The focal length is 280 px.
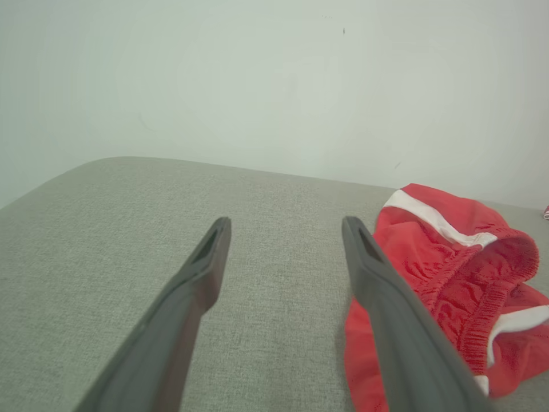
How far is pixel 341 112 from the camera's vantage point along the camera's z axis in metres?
0.585

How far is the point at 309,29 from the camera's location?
524 millimetres

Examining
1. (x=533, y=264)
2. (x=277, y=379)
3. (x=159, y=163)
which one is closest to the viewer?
(x=277, y=379)

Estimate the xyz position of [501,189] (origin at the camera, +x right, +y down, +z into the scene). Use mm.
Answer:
(553, -42, 643)

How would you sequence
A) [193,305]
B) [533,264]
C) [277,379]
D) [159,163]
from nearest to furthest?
[193,305] < [277,379] < [533,264] < [159,163]

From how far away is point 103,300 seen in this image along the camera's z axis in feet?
0.701

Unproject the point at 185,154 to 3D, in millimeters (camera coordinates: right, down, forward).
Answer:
(-202, -116, 636)

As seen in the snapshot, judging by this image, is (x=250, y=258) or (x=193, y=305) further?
(x=250, y=258)

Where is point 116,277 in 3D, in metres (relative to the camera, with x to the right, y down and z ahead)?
(-0.134, 0.061, 0.234)

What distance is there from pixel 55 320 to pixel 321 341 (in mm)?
197

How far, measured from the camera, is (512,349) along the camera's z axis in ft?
0.620

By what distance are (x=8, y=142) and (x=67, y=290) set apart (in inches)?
25.68

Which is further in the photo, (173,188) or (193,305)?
(173,188)

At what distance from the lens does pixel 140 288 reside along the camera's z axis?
227mm

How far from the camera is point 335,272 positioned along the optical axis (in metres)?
0.259

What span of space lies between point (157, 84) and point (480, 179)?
29.76 inches

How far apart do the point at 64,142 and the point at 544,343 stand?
2.795ft

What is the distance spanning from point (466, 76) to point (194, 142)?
582 mm

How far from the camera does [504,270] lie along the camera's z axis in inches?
8.94

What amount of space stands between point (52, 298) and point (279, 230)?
209 millimetres

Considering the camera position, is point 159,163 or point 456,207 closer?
point 456,207

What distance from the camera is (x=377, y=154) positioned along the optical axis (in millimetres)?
621

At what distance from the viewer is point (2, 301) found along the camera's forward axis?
0.678 feet
